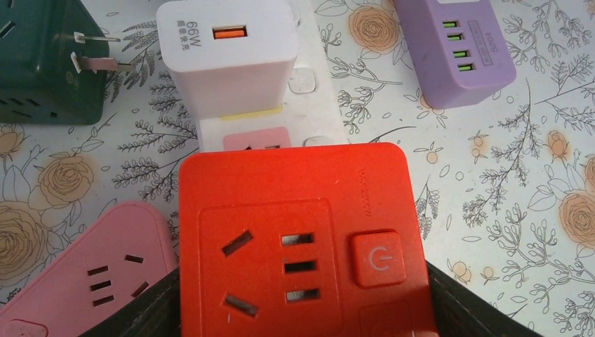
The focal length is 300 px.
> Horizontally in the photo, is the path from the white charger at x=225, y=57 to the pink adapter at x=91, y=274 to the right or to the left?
Left.
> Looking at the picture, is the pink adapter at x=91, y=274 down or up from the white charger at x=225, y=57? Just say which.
Down.
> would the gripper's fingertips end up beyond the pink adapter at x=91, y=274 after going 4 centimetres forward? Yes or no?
Yes.
